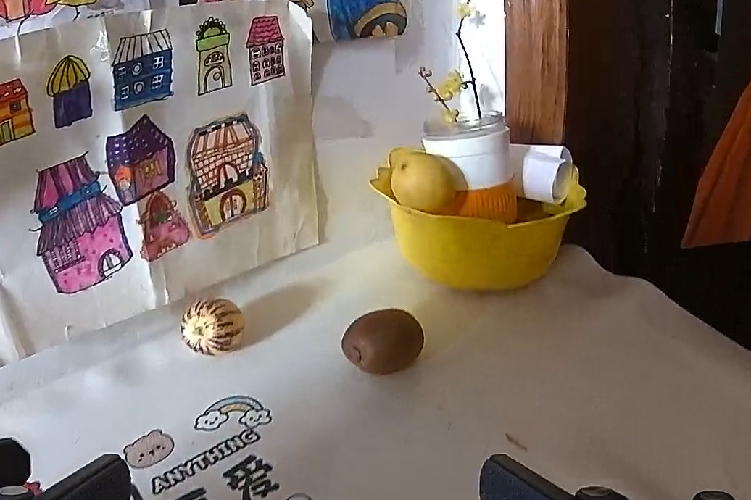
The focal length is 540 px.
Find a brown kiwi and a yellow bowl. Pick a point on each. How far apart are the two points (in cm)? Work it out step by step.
Brown kiwi: pixel (385, 341), depth ≈ 41.0 cm
Yellow bowl: pixel (457, 253), depth ≈ 46.5 cm
Offset in the image plane ≈ 10.7 cm
Depth offset = 46.5 - 41.0 = 5.5 cm
Total distance = √(offset in the image plane² + depth offset²) = √(10.7² + 5.5²) = 12.0 cm
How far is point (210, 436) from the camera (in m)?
0.40
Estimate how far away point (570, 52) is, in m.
0.46
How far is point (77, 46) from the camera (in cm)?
34.3
